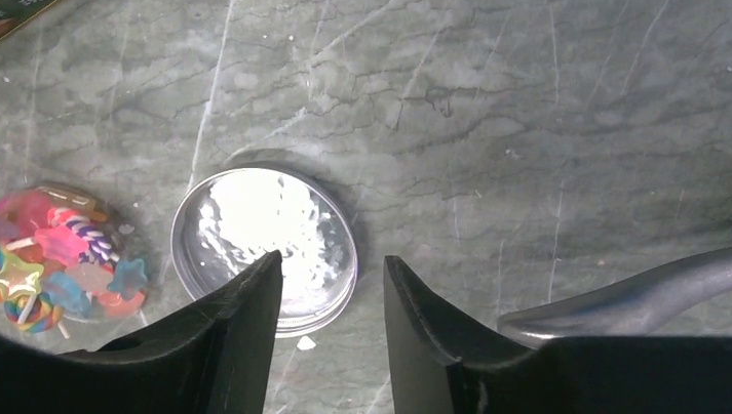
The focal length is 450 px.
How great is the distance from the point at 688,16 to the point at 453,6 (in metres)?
0.080

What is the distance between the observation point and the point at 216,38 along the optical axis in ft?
0.568

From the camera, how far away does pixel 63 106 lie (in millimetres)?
190

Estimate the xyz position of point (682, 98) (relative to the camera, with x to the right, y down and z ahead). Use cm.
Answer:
(11.7, -4.0, 16.8)

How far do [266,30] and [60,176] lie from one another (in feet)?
0.408

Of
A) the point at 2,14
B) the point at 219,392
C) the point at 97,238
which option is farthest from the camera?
the point at 97,238

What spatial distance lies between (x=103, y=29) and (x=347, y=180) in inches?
4.63

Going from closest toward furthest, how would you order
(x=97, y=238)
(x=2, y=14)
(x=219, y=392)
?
1. (x=219, y=392)
2. (x=2, y=14)
3. (x=97, y=238)

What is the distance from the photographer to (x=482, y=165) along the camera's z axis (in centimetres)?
18.4

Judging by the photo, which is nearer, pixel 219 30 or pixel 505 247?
pixel 219 30

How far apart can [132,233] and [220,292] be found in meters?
0.135

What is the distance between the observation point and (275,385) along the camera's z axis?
0.802 ft

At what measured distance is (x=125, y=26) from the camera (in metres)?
0.174

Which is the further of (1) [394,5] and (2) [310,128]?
(2) [310,128]

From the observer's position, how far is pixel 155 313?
0.232 meters

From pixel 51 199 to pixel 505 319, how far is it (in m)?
0.201

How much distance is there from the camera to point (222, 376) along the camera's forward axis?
0.078m

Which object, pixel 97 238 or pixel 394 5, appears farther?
pixel 97 238

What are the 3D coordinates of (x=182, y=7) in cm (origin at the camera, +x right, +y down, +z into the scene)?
(-7.2, -7.8, 17.0)

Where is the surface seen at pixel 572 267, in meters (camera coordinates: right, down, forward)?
(0.091, 0.027, 0.199)

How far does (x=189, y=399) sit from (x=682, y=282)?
163 millimetres

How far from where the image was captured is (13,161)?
0.204 meters

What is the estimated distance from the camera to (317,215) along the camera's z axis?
0.657ft
